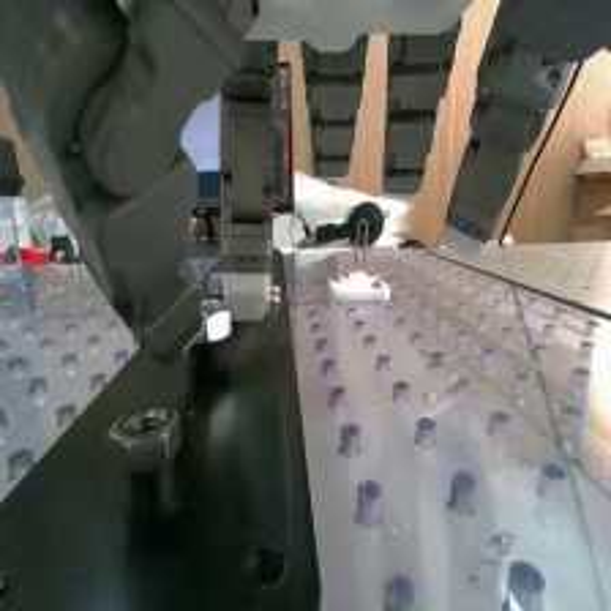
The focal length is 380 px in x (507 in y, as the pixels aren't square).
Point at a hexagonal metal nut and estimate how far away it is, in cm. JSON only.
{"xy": [148, 440], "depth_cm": 7.3}
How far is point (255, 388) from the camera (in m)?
0.127
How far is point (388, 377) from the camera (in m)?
0.151
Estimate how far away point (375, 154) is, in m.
2.617
